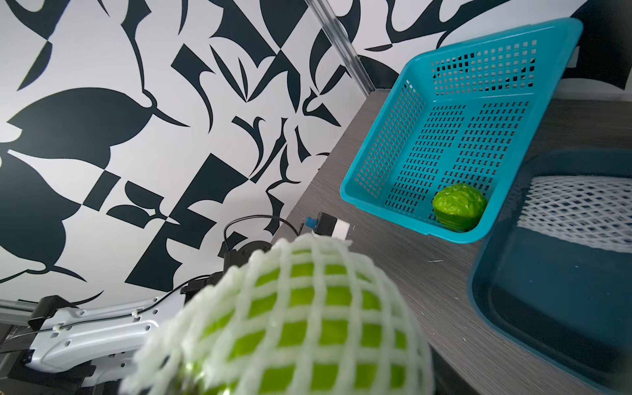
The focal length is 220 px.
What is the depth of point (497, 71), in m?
0.409
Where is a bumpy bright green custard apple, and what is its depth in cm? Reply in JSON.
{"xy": [459, 203], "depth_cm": 34.5}
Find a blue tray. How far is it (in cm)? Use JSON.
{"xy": [457, 121], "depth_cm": 47.5}
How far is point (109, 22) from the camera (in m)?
0.425
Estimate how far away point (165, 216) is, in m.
0.609
